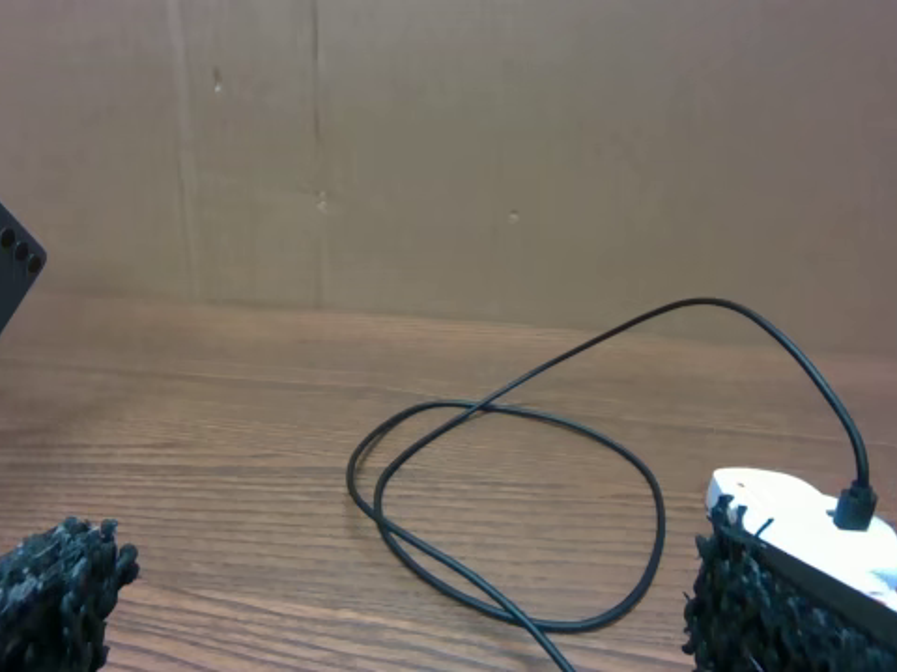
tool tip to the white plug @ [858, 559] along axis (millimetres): 135
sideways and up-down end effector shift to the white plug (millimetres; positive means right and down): +202, +135
